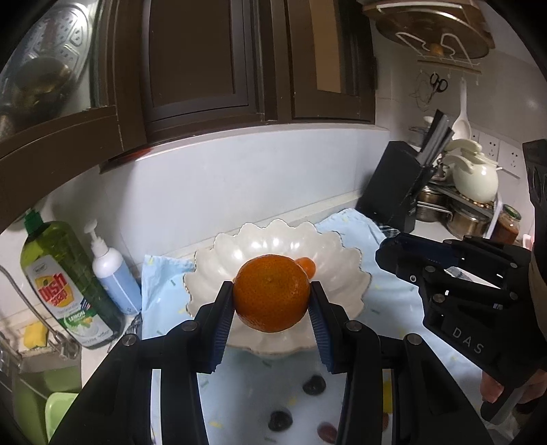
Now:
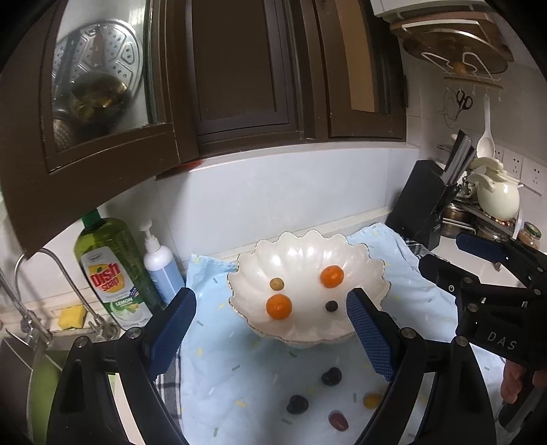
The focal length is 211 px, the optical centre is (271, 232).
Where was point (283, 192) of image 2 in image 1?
[242, 179]
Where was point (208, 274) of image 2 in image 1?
[165, 276]
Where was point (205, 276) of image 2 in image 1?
[161, 278]
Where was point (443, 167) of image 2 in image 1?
[417, 148]
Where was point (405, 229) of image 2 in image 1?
[378, 213]
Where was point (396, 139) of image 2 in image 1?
[364, 121]
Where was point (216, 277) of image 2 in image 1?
[173, 279]
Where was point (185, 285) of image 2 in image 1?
[141, 290]
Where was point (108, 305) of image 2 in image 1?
[61, 321]
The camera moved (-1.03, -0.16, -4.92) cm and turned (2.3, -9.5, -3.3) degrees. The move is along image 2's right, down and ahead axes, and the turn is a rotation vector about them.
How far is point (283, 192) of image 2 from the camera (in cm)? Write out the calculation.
Same point in image 1: (242, 179)
Lens distortion: small
With the camera's turn undone = (242, 179) rotated by (-2.3, 9.5, 3.3) degrees = (280, 188)
Disparity in y = 188 − 192 = -4 px, too small to triangulate
Estimated depth ≈ 44.7 cm
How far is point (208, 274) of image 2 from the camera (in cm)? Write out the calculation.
Same point in image 1: (165, 276)
Lens distortion: too large to triangulate
Estimated depth ≈ 43.5 cm
